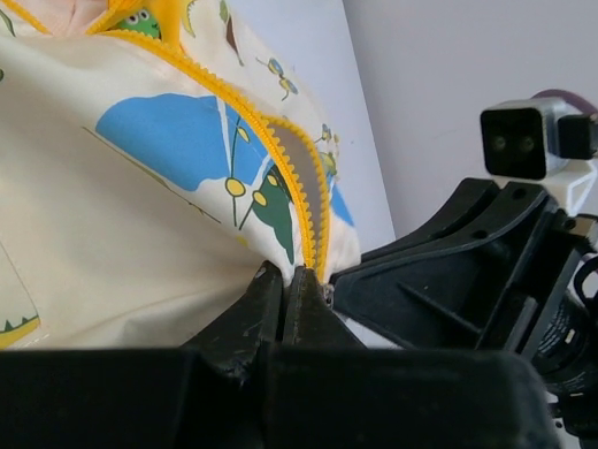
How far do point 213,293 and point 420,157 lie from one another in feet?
2.368

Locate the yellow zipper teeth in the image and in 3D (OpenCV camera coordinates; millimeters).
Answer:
(283, 165), at (-5, -21, 157)

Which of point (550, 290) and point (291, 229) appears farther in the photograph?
point (550, 290)

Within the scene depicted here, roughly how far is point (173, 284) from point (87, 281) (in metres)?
0.037

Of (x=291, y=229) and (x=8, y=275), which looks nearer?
(x=291, y=229)

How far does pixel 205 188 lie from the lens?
0.138m

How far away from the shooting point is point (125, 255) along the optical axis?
0.170 meters

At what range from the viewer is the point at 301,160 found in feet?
0.553

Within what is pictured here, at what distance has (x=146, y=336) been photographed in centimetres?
17.1

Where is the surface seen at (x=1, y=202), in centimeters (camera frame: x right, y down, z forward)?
(-11.5, -0.9, 17.6)

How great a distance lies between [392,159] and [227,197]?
2.454 feet

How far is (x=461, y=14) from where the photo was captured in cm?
79.0

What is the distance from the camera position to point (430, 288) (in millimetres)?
199

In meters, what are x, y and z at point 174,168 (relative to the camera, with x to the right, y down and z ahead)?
(-0.037, -0.017, 0.136)

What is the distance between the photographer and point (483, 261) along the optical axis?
209 mm

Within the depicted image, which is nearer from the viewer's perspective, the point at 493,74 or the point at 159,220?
the point at 159,220

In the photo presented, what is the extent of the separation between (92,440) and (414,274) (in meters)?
0.177

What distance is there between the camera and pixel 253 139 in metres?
0.156
